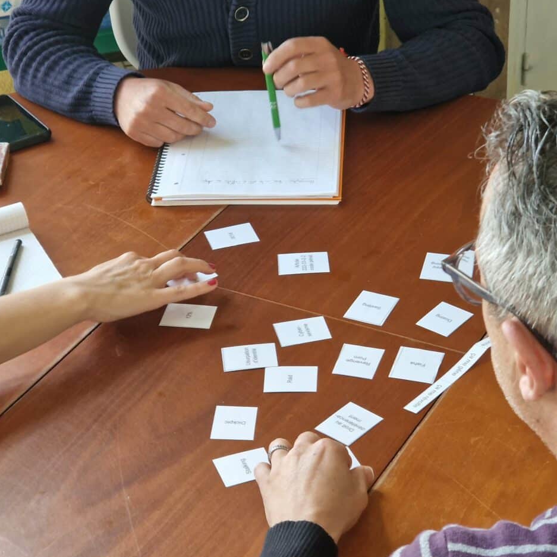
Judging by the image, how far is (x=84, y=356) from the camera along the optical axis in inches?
47.6

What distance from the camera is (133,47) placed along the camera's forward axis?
228 cm

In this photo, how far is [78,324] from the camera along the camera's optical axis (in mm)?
1267

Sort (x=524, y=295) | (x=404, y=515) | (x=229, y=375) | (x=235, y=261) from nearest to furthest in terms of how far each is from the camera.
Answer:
(x=524, y=295) → (x=404, y=515) → (x=229, y=375) → (x=235, y=261)

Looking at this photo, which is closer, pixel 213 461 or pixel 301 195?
pixel 213 461

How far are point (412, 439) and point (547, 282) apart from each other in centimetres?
37

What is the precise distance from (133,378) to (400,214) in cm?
56

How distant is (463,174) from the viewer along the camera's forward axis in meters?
1.52

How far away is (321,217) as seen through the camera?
4.72 ft

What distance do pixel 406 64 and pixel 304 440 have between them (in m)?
0.97

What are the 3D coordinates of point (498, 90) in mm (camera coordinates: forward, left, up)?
(3158, -861, 736)

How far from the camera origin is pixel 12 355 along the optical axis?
1.20 m

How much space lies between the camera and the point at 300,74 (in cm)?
158

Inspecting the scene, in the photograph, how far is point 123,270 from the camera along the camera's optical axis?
129 cm

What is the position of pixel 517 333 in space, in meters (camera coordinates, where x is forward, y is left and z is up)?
(0.77, -0.23, -0.05)

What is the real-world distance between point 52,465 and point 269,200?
643mm

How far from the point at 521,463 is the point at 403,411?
16 cm

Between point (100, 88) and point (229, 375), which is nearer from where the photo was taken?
point (229, 375)

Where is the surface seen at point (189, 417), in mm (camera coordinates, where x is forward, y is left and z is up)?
(1088, 120, -187)

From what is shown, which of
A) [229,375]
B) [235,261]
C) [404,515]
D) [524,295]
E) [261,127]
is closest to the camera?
[524,295]

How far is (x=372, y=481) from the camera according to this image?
988 mm

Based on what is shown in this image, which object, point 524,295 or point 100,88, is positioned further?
point 100,88

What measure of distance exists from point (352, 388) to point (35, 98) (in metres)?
1.10
